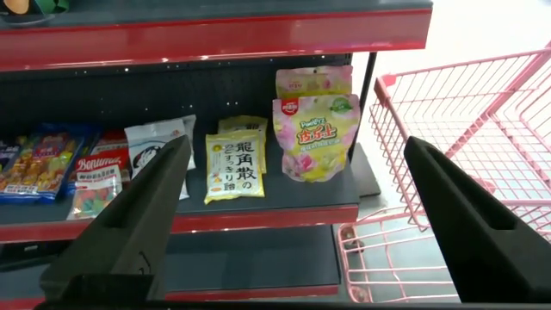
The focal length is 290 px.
Estimate the camera's range to the yellow bag at <234, 176>. Give it in metres. Just the number. Answer: 0.638
How much jaw opening does the yellow bag at <234, 176> require (metres)? Just the number. Answer: 0.116
